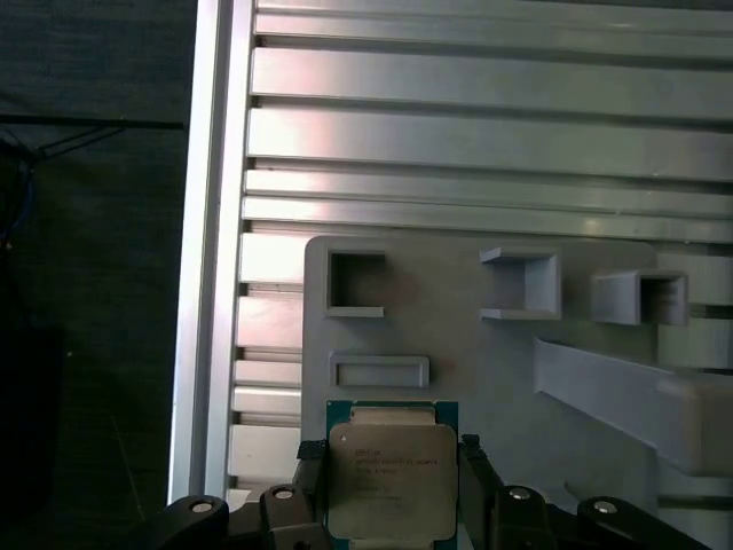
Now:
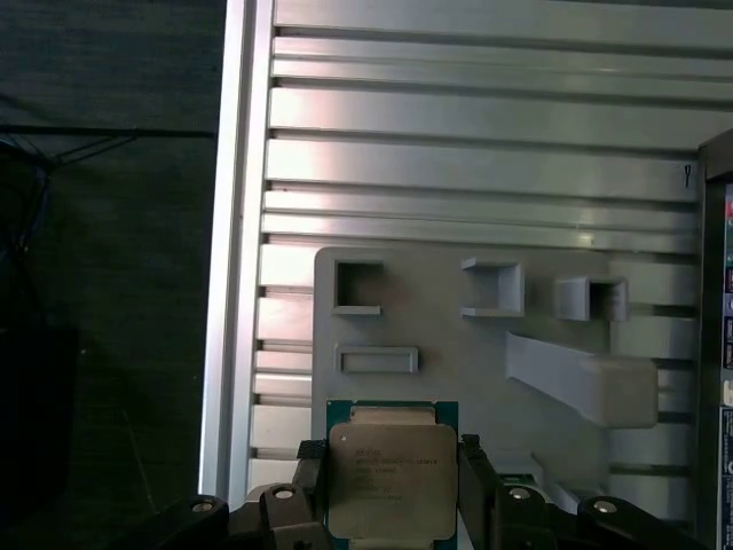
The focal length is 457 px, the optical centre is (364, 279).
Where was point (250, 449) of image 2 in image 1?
[228, 477]
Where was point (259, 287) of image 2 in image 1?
[239, 283]
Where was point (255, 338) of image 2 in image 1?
[235, 345]
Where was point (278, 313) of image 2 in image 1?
[262, 315]
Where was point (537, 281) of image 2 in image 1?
[571, 276]
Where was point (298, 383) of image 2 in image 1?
[285, 398]
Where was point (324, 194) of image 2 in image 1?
[316, 173]
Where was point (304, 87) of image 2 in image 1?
[291, 47]
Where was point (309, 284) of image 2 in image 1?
[299, 281]
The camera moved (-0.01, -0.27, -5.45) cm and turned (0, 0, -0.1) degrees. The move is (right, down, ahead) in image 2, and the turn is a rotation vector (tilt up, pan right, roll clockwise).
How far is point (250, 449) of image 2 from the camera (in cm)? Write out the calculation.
Same point in image 1: (228, 477)
Lens distortion: small
Corrected for the turn = (228, 477) rotated by (0, 0, 0.1) degrees = (228, 477)
Disparity in y = 477 - 449 = 28 px
Pixels from centre = 477 - 279 = 198 px
Depth = (focal length * move down - pixels from centre * move ahead) / disparity = (457 * (-0.27) - 198 * (-5.45)) / 28 = (-123.39 - (-1079.1)) / 28 = 955.71 / 28 = 34.1 cm
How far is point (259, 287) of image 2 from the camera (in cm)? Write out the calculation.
Same point in image 1: (239, 283)
Lens distortion: small
Corrected for the turn = (239, 283) rotated by (0, 0, 0.1) degrees = (239, 283)
Disparity in x = 239 - 259 = -20 px
Pixels from centre = 239 - 364 = -125 px
Depth = (focal length * move right - pixels from centre * move ahead) / disparity = (457 * (-0.01) - (-125) * (-5.45)) / (-20) = (-4.57 - 681.25) / (-20) = -685.82 / (-20) = 34.3 cm
